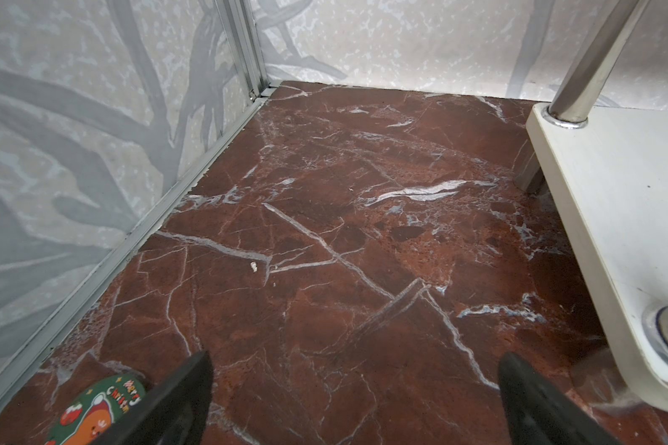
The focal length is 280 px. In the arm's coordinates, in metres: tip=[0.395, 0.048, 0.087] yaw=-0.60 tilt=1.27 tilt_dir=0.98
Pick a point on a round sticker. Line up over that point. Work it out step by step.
Round sticker: at (96, 416)
Where the gripper would land: (361, 426)
Offset right in the picture ≈ -0.139 m
Offset up in the picture ≈ 0.005 m
Picture right, in the arm's axes = (cos(yaw), sin(yaw)) = (cos(-0.60), sin(-0.60)) = (0.825, -0.565)
Picture up, in the arm's axes = (-sin(yaw), cos(yaw)) = (0.565, 0.825)
Move = offset right * picture right + offset up * picture up = -0.139 * (0.825, -0.565) + 0.005 * (0.565, 0.825) = (-0.112, 0.083) m
New position = tip + move = (0.395, 0.048) + (-0.112, 0.083) = (0.283, 0.131) m
Distance to move = sqrt((-0.112)^2 + 0.083^2) = 0.139 m
Lined up before moving (within 0.02 m)? 0.139 >= 0.02, so no
